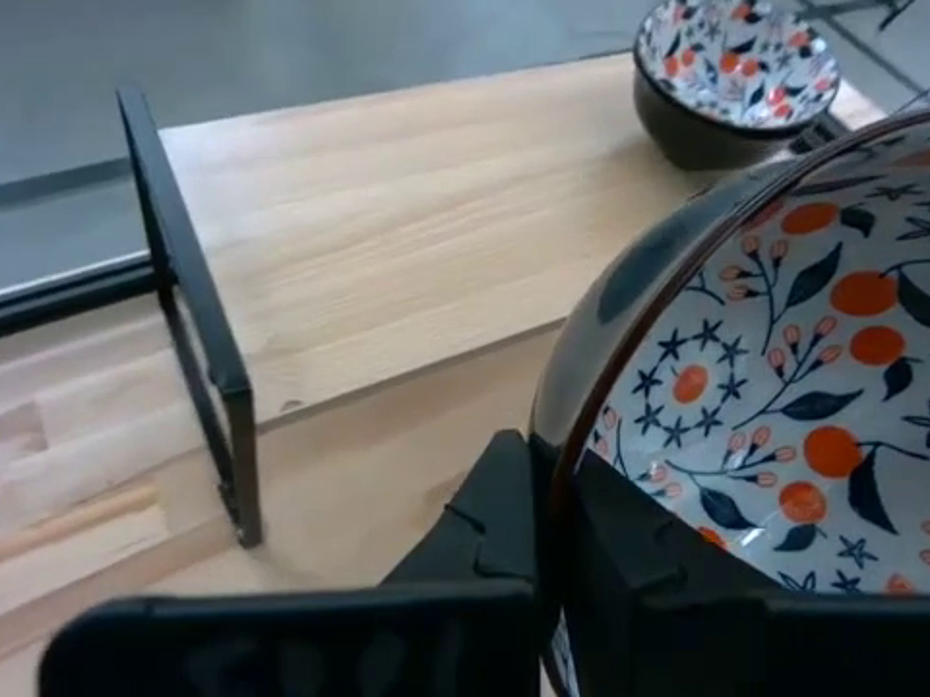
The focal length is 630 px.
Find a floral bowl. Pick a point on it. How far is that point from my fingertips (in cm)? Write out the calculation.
Where the fingertips would meet: at (549, 464), depth ≈ 11.0 cm
Floral bowl: at (739, 68), depth ≈ 40.9 cm
Forward = object depth - fingertip depth = 40.9 - 11.0 = 29.9 cm
Right of the fingertips ≈ 15.2 cm
Down from the fingertips ≈ -20.7 cm
Total distance = √(forward² + right² + down²) = √(29.9² + 15.2² + (-20.7)²) = 39.4 cm
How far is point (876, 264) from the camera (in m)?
0.140
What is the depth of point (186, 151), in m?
0.343
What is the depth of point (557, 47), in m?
2.362
